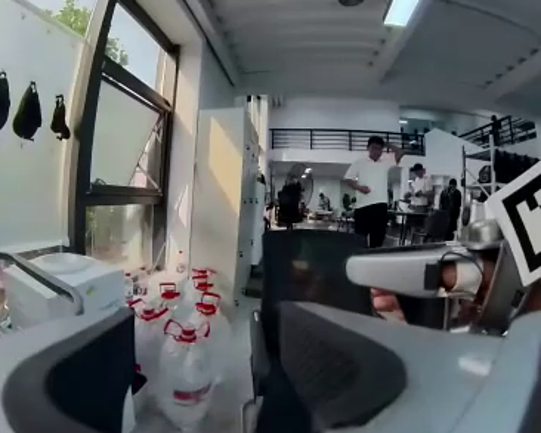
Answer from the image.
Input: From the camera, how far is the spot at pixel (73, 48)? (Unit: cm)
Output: 67.3
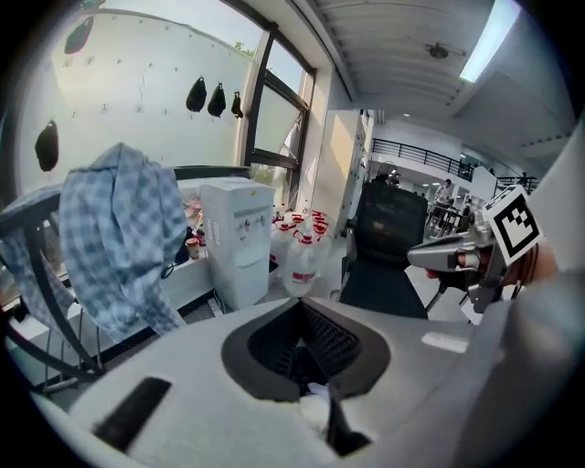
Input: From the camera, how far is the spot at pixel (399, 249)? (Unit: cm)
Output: 76.4
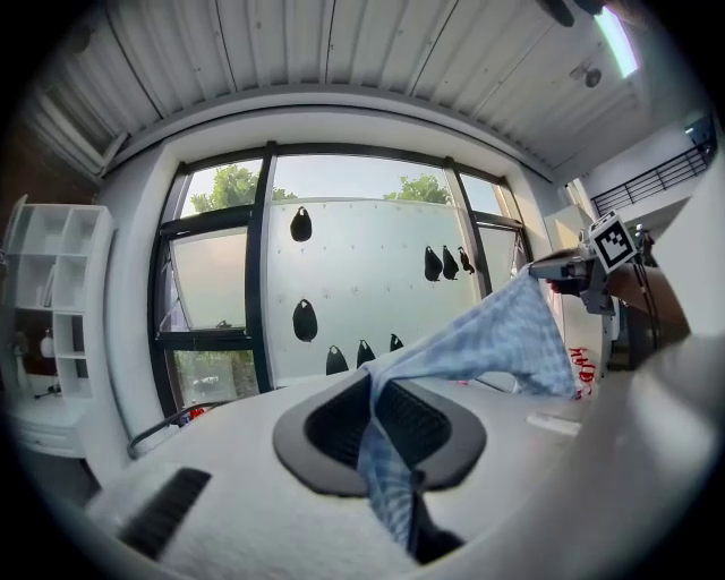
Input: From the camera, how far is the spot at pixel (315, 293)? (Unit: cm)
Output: 105.0
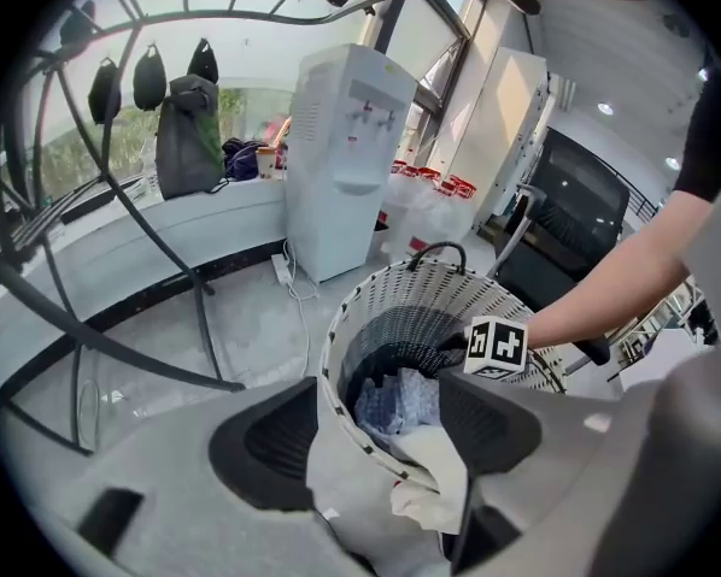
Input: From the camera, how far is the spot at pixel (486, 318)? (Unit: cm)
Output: 21.9
